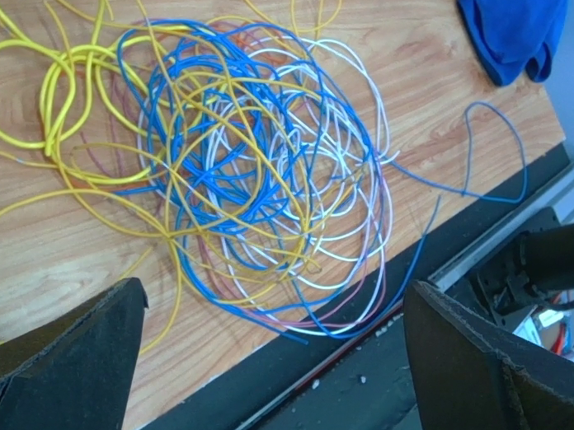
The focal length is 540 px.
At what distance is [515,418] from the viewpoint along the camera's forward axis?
79 millimetres

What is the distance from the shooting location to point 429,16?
1.861 ft

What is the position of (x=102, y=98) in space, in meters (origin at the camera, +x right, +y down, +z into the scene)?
(-0.103, -0.065, 0.297)

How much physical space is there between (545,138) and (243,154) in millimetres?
476

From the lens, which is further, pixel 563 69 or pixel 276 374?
pixel 563 69

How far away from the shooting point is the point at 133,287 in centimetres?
13.7

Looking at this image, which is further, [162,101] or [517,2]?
[517,2]

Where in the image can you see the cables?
[249, 161]

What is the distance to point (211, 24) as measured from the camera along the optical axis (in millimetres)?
370

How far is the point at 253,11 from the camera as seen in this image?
401mm

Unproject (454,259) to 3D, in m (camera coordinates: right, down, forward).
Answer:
(0.152, 0.040, 0.490)

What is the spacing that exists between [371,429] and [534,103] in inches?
19.47

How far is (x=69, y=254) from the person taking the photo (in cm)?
27.0

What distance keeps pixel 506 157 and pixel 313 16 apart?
11.26 inches

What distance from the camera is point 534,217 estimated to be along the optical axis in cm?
58.8

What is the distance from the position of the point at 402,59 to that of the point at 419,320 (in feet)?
1.400

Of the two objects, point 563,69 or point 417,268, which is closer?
point 417,268

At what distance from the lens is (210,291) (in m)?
0.311
